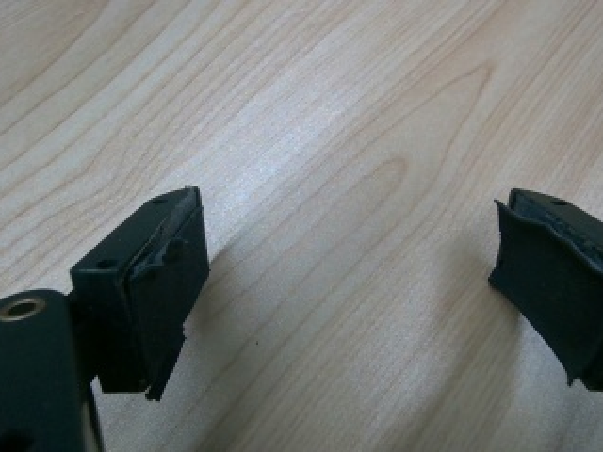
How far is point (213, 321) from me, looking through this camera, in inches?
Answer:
3.8 inches
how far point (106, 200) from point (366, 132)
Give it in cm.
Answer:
7.5 centimeters
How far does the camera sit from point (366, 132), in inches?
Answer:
4.7 inches
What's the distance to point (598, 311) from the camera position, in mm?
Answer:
64 millimeters
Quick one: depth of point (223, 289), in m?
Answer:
0.101 meters
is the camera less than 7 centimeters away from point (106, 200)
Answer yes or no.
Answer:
no
